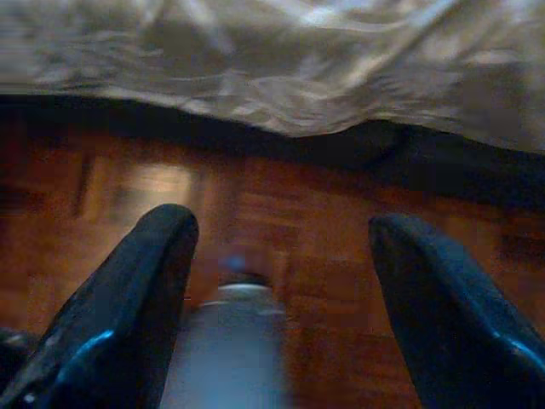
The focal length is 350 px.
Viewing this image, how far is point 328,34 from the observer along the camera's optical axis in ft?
0.86

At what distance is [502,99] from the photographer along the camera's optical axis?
32.7 centimetres

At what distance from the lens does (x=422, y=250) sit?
0.07 metres

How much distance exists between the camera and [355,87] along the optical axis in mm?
330

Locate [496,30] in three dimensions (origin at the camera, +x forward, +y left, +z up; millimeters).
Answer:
(253, -168, 130)

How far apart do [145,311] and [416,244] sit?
0.06 m

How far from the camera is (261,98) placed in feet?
1.16

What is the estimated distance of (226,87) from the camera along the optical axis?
35.0 centimetres

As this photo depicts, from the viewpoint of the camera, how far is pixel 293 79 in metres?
0.32

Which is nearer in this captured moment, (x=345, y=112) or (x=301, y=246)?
(x=345, y=112)

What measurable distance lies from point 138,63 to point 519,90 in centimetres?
36.1

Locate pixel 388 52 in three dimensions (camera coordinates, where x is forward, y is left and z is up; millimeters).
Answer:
(284, -98, 126)

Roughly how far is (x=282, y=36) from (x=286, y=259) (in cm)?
45.9

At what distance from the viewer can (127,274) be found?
6.3cm

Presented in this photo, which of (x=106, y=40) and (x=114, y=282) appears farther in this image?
(x=106, y=40)

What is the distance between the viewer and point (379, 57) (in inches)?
11.41

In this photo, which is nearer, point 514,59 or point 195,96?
point 514,59

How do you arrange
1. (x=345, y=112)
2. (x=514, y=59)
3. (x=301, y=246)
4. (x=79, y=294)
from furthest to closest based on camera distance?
(x=301, y=246) > (x=345, y=112) > (x=514, y=59) > (x=79, y=294)

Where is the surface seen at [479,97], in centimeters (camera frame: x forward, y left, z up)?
(33.0, -20.4, 10.3)

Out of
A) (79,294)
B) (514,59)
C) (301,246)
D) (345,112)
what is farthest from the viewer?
(301,246)

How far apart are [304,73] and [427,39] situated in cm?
10.2

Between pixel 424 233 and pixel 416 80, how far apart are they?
29.1 cm

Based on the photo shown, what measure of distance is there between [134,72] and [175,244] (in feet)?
1.08
